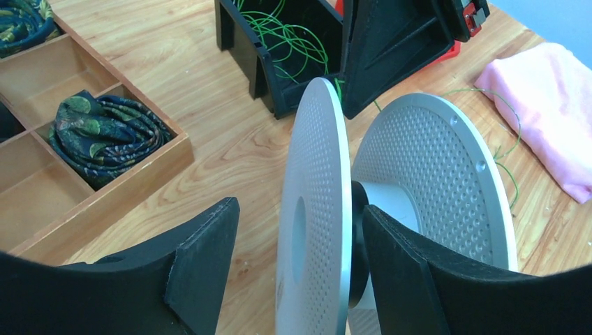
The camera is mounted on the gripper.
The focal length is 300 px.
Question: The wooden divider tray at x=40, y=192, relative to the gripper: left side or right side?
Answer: left

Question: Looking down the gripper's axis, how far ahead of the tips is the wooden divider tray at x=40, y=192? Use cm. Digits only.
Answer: 7.1

